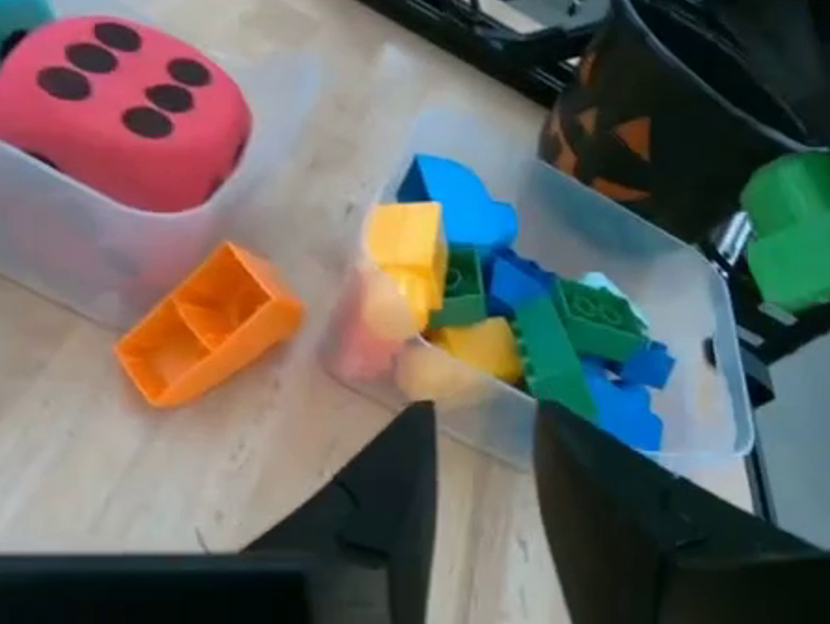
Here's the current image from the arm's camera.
the green brick at (555,375) left-right relation to gripper:
right
end effector to the green brick at (555,375) axial (inches):
5.7
gripper advance to level with the yellow brick at (481,343) (inches):
6.7
